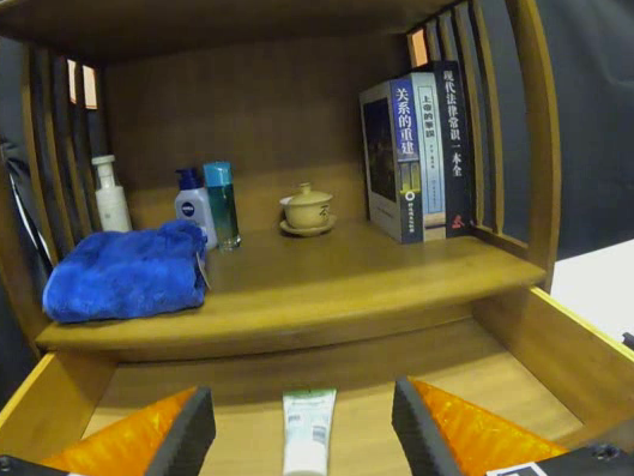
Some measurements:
<question>What's the depth of the surface at <210, 167> in this frame (centimeters)?</question>
<answer>57.0 centimetres, roughly.</answer>
<question>What's the depth of the surface at <73, 326> in this frame (centimeters)?</question>
<answer>34.4 centimetres, roughly.</answer>
<question>What's the depth of the surface at <130, 106> in this frame (centimeters)?</question>
<answer>61.1 centimetres, roughly.</answer>
